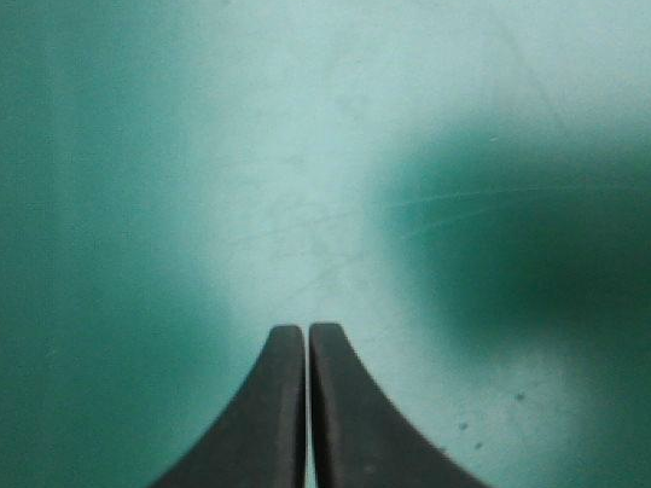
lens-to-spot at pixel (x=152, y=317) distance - 9.5in
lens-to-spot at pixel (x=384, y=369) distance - 10.4in
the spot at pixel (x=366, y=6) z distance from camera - 10.9in
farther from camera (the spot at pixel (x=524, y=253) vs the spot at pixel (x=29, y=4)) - the spot at pixel (x=524, y=253)
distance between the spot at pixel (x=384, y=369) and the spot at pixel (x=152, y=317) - 4.0in
